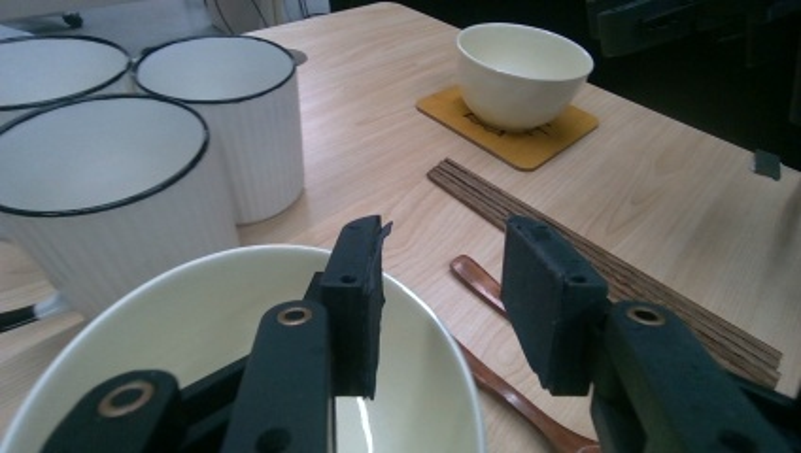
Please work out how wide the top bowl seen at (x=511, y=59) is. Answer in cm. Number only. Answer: 10.6
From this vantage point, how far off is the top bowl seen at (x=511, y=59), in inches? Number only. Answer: 16.4
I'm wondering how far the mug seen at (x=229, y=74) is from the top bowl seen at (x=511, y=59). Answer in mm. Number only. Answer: 276
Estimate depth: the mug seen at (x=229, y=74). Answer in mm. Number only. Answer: 272
